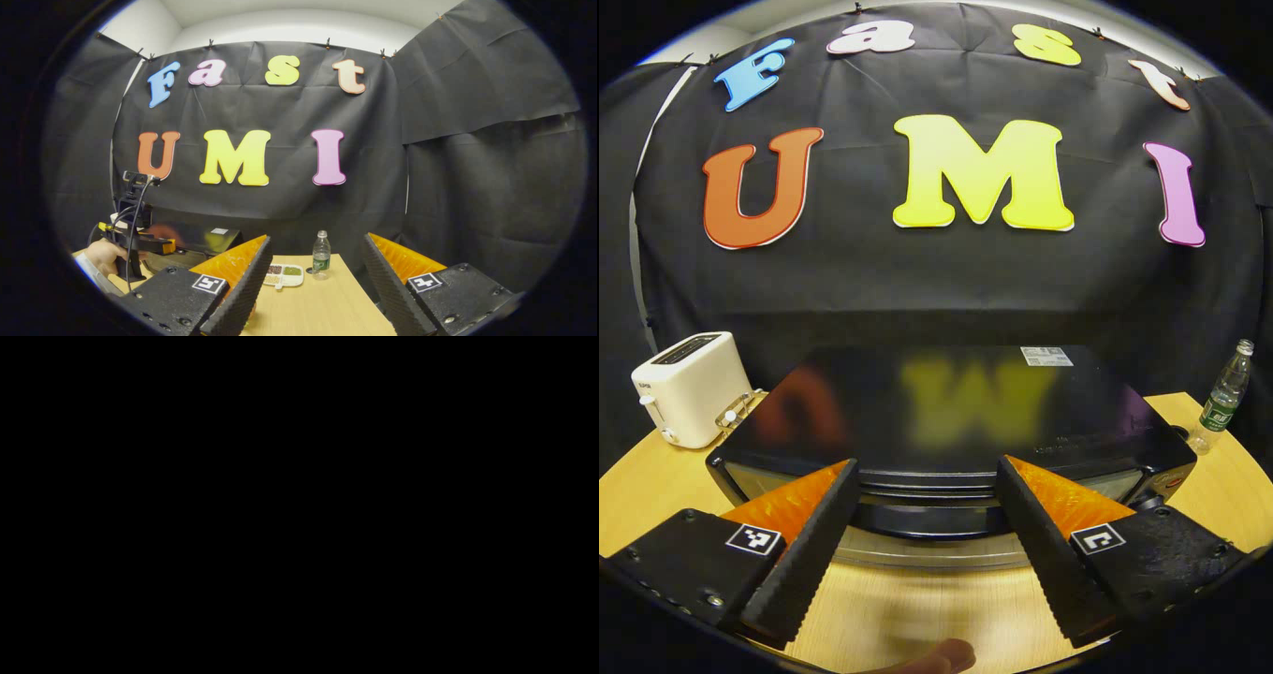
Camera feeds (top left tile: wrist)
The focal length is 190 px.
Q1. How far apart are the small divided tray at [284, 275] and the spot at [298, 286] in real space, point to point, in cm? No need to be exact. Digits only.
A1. 9

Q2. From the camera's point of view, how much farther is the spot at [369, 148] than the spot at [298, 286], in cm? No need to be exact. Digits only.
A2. 39

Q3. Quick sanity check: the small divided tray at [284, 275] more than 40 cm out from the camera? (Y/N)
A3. Y.

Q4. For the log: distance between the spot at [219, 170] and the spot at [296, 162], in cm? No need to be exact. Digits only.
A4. 39

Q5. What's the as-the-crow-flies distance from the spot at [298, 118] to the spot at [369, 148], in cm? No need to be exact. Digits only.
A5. 41

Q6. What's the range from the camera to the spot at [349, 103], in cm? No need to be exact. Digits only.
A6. 92

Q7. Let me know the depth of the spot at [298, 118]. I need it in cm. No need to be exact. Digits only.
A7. 90

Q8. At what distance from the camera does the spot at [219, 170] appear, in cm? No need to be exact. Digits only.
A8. 85

